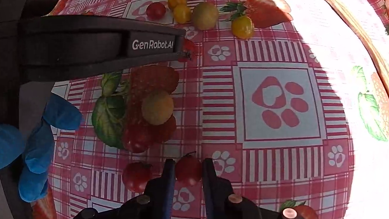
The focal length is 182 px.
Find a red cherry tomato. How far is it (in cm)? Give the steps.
Pixel: (188, 170)
Endpoints: (188, 153), (188, 186)
Span in pixels = 186 - 153 = 33 px
True span ≈ 2.3 cm
Distance = focal length × true span / span in pixels = 182 × 2.3 / 33 = 12.7 cm
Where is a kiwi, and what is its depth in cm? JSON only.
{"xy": [157, 107], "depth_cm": 12.8}
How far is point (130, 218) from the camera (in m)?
0.063
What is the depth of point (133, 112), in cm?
15.2
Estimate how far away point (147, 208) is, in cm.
7.3
